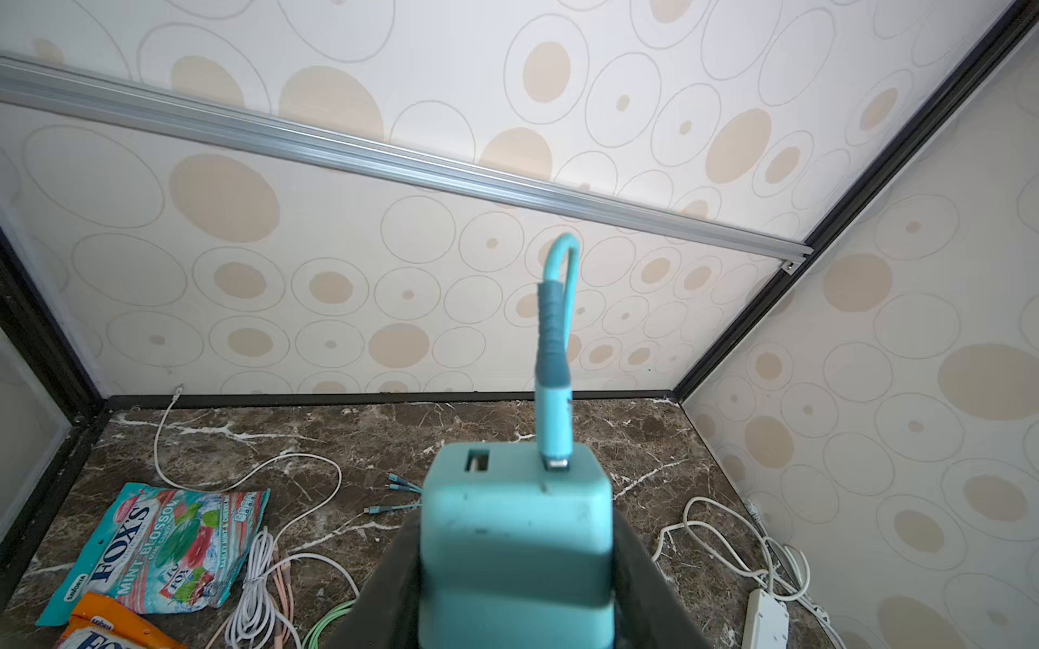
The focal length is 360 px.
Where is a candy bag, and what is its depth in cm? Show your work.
Pixel: (164, 555)
Edges: (145, 484), (159, 612)
Apparent span = sqrt((159 - 145)^2 + (612 - 484)^2) = 129 px
True span ≈ 14.8 cm
Distance = focal length * true span / apparent span = 360 * 14.8 / 129 = 41.3 cm
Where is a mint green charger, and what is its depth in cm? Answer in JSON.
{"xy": [517, 503], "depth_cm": 7.1}
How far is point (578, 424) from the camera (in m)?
0.792
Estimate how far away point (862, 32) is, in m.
0.488
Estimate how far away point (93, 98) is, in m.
0.323
